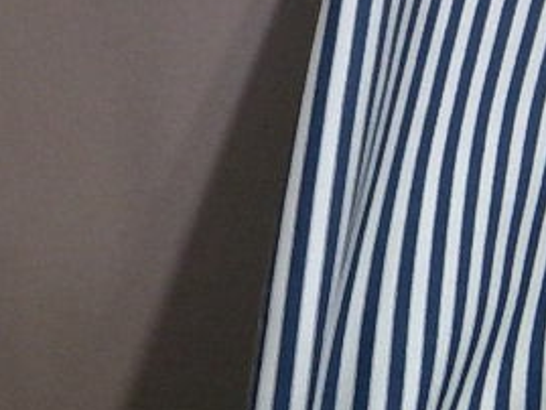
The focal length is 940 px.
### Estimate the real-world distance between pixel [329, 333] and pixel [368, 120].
48 mm

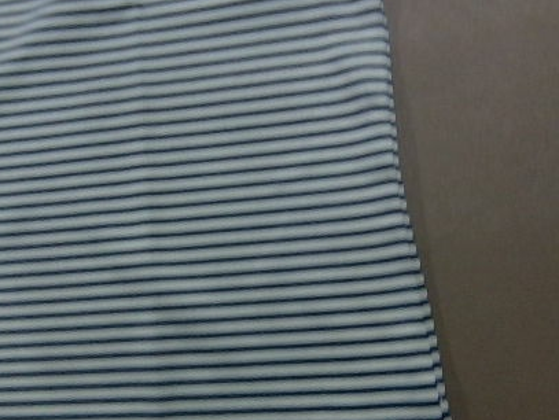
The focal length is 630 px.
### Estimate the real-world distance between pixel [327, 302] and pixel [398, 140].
73 mm

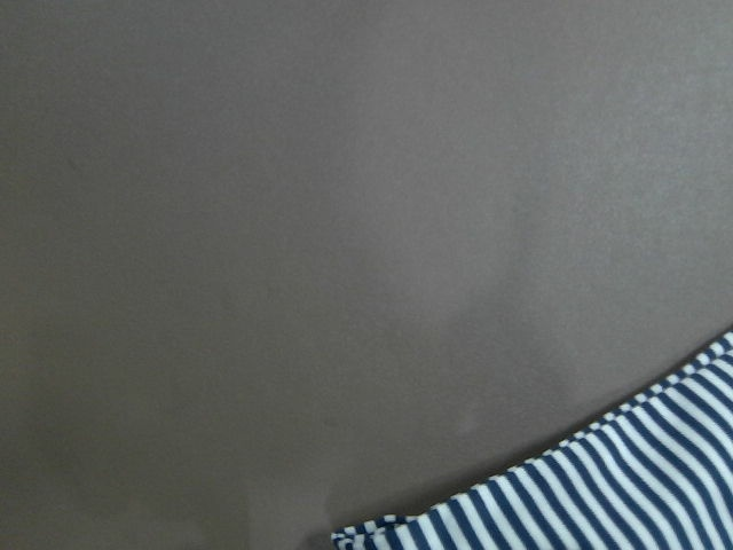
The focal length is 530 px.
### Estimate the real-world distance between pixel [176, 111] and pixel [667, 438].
184 mm

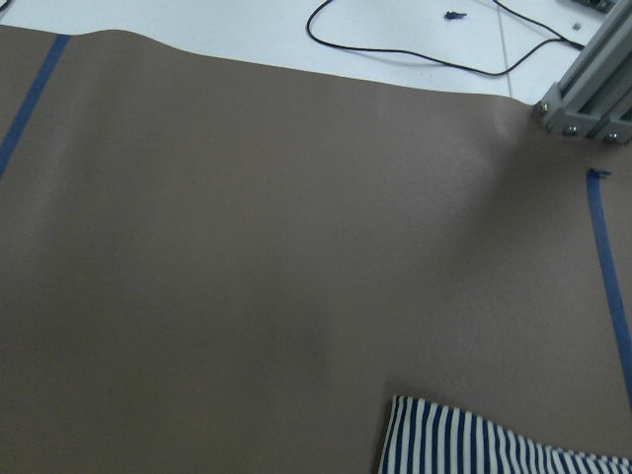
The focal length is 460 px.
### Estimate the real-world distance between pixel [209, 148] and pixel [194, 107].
39 mm

